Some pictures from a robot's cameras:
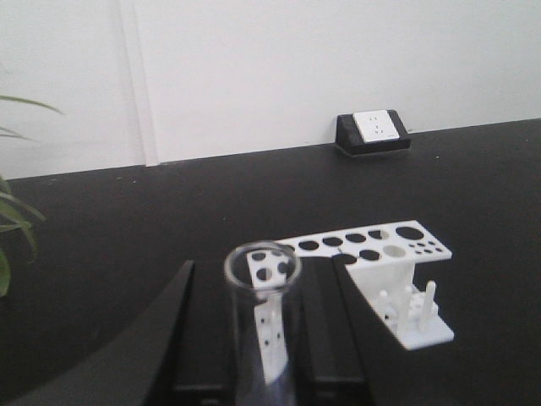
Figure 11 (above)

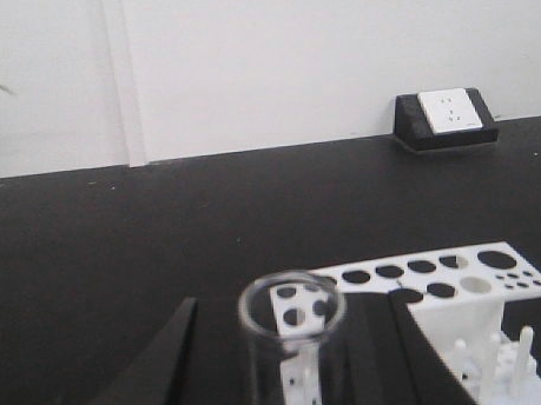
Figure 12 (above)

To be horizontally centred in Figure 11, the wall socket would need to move left.
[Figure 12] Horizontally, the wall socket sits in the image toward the right.
